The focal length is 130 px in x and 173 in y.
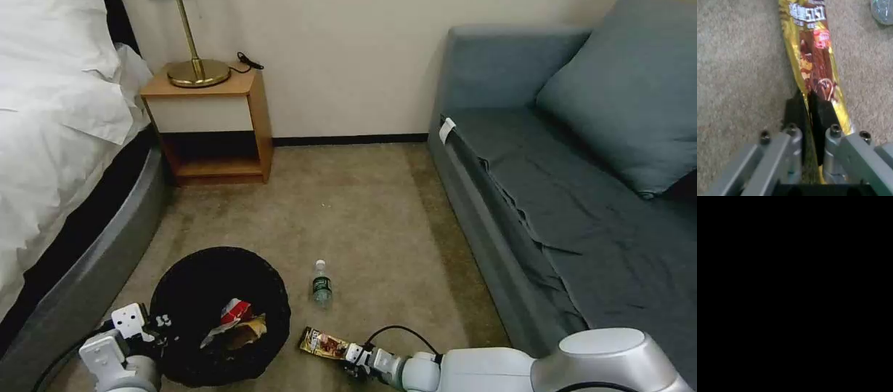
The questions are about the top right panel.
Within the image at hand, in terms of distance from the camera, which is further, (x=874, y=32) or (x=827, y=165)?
(x=874, y=32)

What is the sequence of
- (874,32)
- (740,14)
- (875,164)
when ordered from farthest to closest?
(874,32) → (740,14) → (875,164)

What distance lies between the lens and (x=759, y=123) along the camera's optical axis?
0.123 m

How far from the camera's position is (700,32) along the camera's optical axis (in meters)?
0.131

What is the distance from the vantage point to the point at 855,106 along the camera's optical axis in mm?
157

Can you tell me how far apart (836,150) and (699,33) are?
0.149m

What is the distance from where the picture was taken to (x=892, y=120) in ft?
0.547

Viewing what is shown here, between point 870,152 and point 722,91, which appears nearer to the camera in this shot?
point 870,152

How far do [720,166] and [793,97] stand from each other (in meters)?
0.078

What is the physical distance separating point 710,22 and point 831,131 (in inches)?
5.61

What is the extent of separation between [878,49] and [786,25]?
0.463 ft

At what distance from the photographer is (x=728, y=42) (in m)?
0.136

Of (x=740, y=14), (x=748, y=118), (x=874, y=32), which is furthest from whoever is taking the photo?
(x=874, y=32)

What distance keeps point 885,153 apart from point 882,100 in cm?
12.0

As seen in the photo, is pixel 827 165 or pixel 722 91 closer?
pixel 827 165

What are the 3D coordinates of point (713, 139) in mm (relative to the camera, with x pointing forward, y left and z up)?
(110, 68, -26)

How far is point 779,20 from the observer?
160 millimetres

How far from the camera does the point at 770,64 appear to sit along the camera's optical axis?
0.465ft

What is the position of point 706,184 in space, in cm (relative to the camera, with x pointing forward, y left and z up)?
(10.1, 6.8, -5.0)

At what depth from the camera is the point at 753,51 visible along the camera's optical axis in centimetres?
14.1

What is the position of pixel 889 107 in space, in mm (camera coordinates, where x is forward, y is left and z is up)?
(171, -124, -10)

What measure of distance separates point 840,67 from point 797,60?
60 millimetres

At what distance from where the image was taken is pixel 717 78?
124 millimetres
